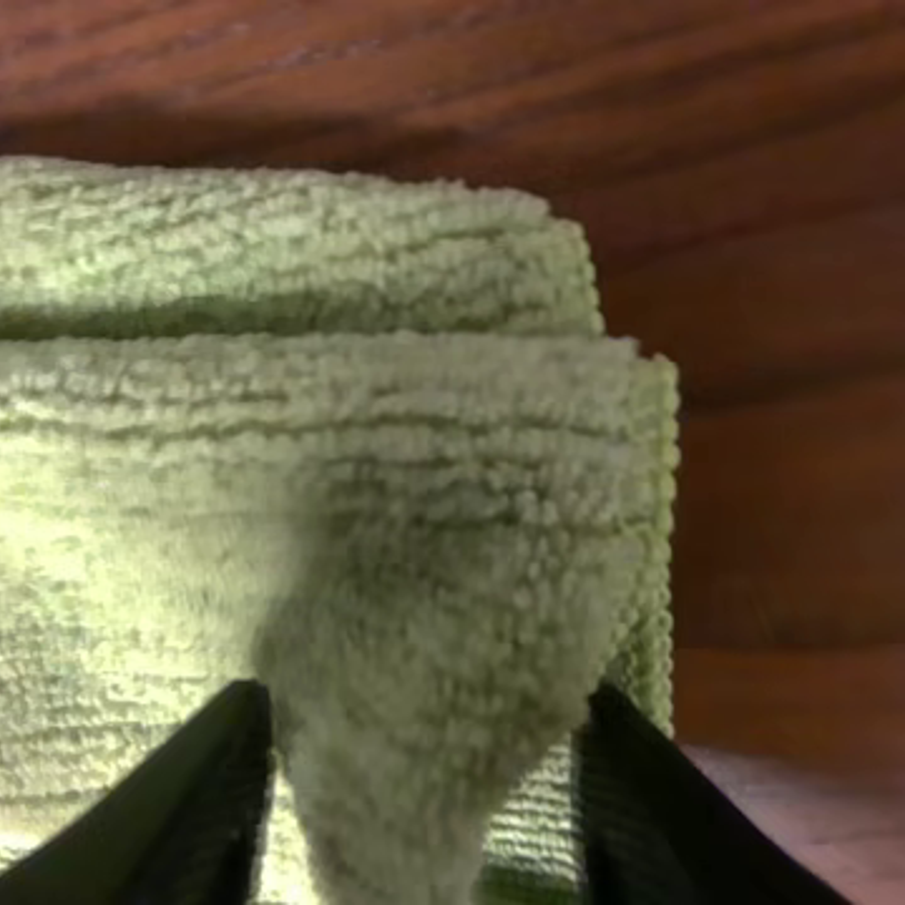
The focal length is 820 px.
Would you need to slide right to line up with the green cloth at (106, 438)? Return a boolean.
false
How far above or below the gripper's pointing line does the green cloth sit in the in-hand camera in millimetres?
36 up
